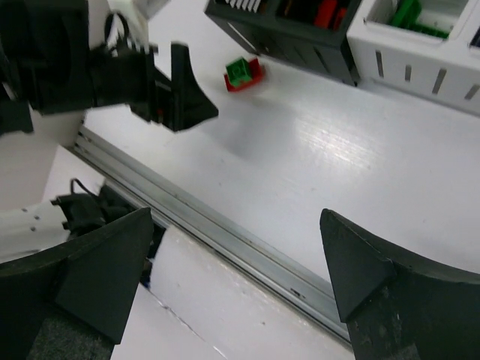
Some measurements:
**Question:** How far does the hand have to reach forward to get level with the metal rail at (226, 233)? A rough figure will do. Answer in a sentence.
**Answer:** Projected onto the approach axis, the distance from the fingertips to the metal rail at (226, 233) comes to 17 centimeters.

**Question:** How much approach distance remains between the fingertips and the red lego at (326, 13)? A rough figure will do. Answer in a sentence.
**Answer:** Along the tool axis, the red lego at (326, 13) sits beyond the tool tip by 32 centimeters.

**Question:** Distance of the white containers at (420, 63) from the gripper fingertips? A rough figure will do. Answer in a sentence.
**Answer:** The distance separating the white containers at (420, 63) from the fingertips is 25 centimeters.

**Question:** Depth reading at the black bin at (300, 41)? A rough figure will do. Answer in a sentence.
**Answer:** The black bin at (300, 41) appears at a camera distance of 32 centimeters.

**Question:** How far should you strafe to line up with the black bin at (300, 41)? A rough figure will do. Answer in a sentence.
**Answer:** The sideways correction needed to align the end effector with the black bin at (300, 41) is 6 centimeters right.

**Question:** How far apart sideways are the gripper tips and the metal rail at (226, 233), and in what direction? A rough figure will do. Answer in a sentence.
**Answer:** The horizontal offset in the image from the tool tip to the metal rail at (226, 233) is 3 centimeters left.

**Question:** To center the gripper on the red lego at (326, 13), go left or right? Answer in a sentence.
**Answer:** Relative to the end effector, the red lego at (326, 13) falls on the right.

